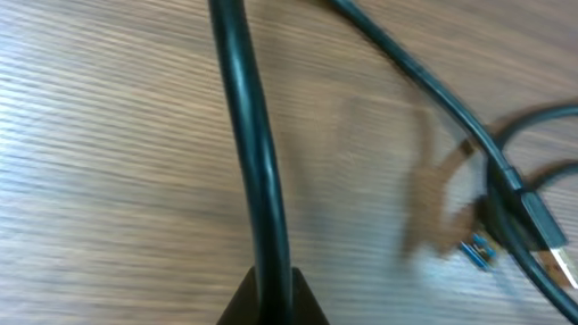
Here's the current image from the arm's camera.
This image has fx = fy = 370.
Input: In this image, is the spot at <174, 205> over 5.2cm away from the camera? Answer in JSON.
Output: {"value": true}
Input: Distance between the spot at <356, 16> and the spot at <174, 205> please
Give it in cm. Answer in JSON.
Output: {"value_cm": 9.2}
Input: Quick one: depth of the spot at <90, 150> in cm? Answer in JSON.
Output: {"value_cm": 10.2}
